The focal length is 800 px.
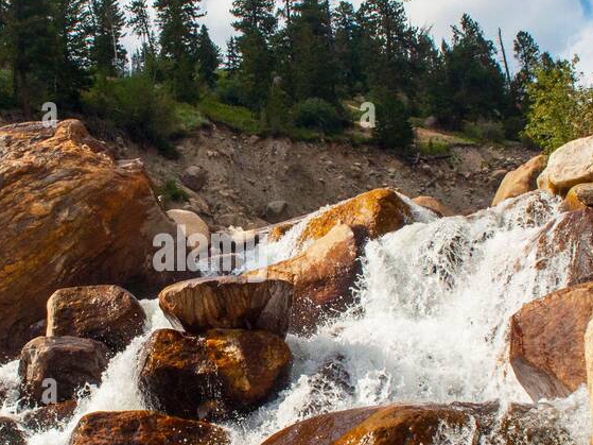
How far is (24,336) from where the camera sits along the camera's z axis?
1461cm

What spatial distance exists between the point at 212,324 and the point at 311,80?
4712 centimetres

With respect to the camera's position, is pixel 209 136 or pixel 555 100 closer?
pixel 555 100

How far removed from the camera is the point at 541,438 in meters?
6.81

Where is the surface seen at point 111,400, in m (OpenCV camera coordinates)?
(-2.68, 2.58, 11.21)

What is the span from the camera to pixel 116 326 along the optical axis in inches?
524

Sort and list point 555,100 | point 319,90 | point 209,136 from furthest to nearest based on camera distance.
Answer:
point 319,90 > point 209,136 > point 555,100

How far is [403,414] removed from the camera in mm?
6574

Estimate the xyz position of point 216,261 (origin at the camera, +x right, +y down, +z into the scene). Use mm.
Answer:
(-1965, 963, 19374)

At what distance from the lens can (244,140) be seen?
4999cm

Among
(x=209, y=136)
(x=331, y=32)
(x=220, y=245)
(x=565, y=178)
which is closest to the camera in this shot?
(x=565, y=178)

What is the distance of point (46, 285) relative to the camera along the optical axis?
14.9 meters

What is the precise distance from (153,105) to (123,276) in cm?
3000

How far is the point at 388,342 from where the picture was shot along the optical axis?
12430mm

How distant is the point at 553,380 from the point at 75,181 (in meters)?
10.2

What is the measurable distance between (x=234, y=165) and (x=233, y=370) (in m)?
37.5

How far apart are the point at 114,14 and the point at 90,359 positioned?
1806 inches

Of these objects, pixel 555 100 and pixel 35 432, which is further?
pixel 555 100

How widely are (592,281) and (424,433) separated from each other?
460 cm

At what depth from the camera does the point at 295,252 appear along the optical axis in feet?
61.3

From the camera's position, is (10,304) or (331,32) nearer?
(10,304)

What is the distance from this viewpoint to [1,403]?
1223 cm

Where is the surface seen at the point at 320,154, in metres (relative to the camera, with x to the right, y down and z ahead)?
(1.40, -4.23, 52.20)
